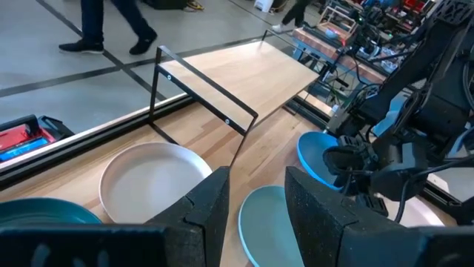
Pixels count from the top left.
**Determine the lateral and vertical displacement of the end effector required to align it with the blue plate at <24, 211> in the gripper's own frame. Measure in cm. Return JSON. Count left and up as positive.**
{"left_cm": 28.2, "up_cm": -13.8}

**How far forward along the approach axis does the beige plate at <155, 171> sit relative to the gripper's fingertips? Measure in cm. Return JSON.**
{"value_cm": 28.4}

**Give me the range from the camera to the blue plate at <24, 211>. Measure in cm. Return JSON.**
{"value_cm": 30.1}

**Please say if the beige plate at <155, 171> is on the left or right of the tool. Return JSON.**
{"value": "left"}

